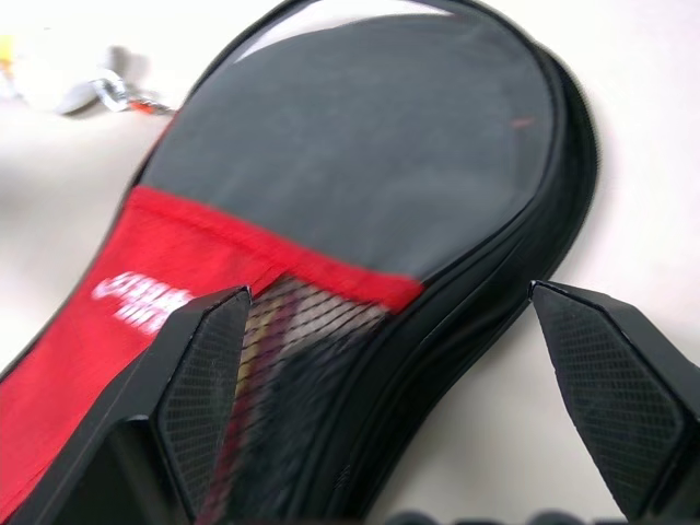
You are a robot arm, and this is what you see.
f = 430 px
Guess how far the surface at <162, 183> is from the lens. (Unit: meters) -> 0.185 meters
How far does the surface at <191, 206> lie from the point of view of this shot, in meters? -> 0.165 meters
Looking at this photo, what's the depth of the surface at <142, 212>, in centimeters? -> 16.9 centimeters
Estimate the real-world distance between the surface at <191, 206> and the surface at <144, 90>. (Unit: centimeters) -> 15.0 centimeters
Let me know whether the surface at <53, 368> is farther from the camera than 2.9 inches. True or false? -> True
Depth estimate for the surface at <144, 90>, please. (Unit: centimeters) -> 26.8 centimeters
